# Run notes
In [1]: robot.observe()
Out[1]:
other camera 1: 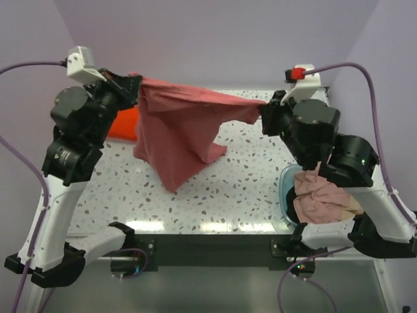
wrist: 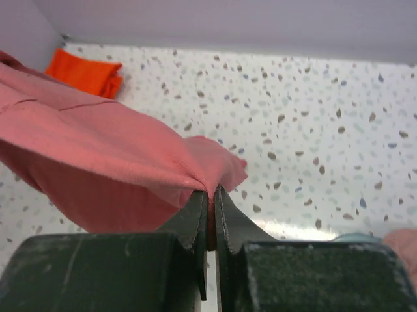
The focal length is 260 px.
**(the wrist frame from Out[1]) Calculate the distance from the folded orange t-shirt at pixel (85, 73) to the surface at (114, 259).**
79.2 centimetres

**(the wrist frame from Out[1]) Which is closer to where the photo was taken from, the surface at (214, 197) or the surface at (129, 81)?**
the surface at (214, 197)

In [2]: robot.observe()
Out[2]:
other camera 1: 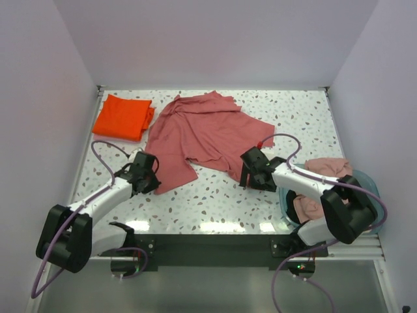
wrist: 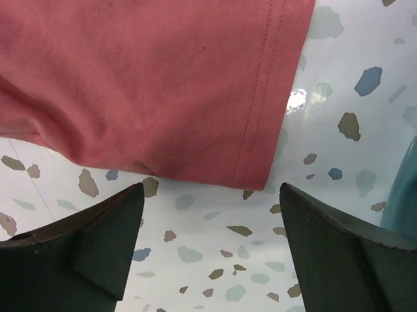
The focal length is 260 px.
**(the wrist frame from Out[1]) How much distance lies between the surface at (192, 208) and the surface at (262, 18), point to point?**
66.7 centimetres

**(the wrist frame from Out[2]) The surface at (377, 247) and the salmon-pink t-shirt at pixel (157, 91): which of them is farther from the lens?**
the salmon-pink t-shirt at pixel (157, 91)

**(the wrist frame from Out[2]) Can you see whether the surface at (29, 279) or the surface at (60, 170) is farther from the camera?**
the surface at (60, 170)

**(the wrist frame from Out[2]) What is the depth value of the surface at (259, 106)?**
14.0 centimetres

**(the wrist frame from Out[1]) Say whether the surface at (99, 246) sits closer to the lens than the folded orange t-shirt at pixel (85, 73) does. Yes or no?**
yes

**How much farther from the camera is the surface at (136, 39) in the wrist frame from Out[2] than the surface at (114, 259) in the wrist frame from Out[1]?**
9.4 centimetres

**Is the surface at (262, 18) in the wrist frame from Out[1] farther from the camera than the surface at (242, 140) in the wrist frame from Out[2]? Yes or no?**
yes

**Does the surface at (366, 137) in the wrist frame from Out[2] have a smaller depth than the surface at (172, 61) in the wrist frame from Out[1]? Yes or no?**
yes

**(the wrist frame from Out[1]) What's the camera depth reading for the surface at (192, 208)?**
10.3 centimetres

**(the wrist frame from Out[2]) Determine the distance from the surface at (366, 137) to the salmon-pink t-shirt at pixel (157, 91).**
12.3 centimetres

